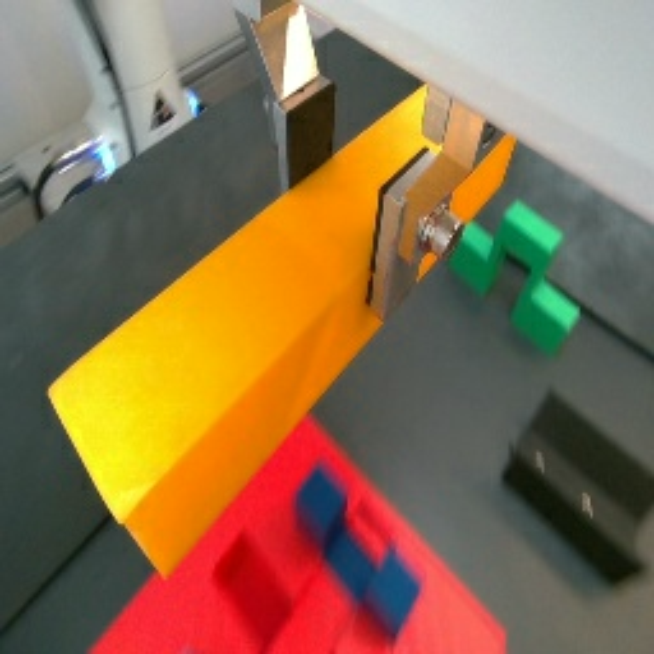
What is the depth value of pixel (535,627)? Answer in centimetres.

35.5 cm.

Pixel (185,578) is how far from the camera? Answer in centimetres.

32.1 cm.

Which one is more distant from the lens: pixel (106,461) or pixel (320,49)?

Pixel (320,49).

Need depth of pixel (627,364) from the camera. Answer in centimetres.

48.5 cm.

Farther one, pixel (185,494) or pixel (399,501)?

Pixel (399,501).

